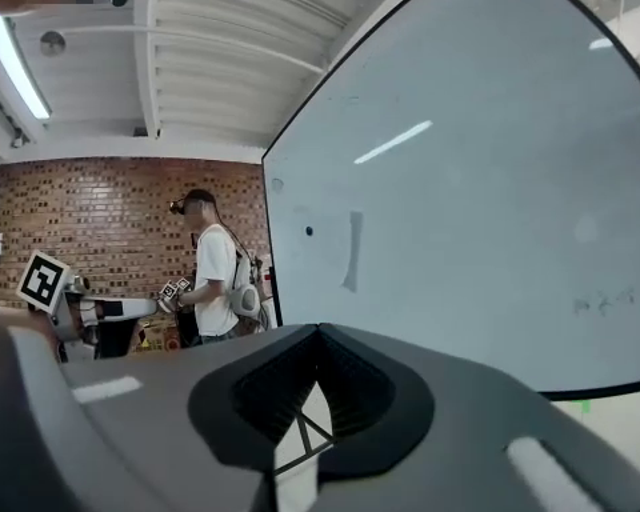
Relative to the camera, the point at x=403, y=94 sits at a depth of 33.0 centimetres.
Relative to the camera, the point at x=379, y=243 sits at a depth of 44.3 centimetres.
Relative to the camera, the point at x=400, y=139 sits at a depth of 36.1 centimetres.
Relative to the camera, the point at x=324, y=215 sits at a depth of 58.8 centimetres.
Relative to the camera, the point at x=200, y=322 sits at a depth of 105.2 centimetres.
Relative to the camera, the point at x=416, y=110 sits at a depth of 31.8 centimetres.
